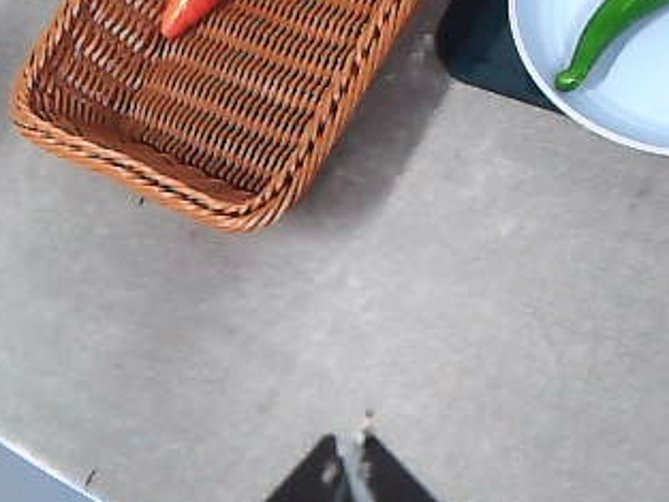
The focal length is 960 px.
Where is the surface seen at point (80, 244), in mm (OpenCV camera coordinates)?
(-147, -4, 561)

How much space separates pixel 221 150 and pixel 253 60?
56 millimetres

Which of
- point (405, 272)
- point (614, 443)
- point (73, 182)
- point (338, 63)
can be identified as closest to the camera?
point (614, 443)

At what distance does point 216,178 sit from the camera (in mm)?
517

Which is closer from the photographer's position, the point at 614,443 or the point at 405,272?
the point at 614,443

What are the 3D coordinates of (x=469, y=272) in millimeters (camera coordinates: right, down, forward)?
(66, 11, 473)

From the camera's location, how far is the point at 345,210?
50.9 centimetres

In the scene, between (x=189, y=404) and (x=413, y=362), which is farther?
(x=189, y=404)

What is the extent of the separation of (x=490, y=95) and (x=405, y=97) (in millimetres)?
47

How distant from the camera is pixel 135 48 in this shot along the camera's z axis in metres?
0.565

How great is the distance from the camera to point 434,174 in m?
0.499

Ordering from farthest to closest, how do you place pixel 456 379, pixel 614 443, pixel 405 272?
1. pixel 405 272
2. pixel 456 379
3. pixel 614 443

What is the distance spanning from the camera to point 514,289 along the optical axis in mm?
462

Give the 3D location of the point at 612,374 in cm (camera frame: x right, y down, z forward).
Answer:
(12.5, 5.6, 43.1)

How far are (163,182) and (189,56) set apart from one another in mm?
120

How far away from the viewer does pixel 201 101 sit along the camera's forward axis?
1.805 ft

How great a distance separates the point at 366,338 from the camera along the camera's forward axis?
0.479 meters

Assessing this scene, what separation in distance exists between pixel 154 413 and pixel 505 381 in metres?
0.185

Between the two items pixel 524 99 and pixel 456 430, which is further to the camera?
pixel 524 99

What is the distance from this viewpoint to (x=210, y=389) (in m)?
0.498

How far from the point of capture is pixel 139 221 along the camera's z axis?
552 millimetres

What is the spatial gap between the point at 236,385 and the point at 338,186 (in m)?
0.118

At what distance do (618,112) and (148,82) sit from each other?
0.269 meters
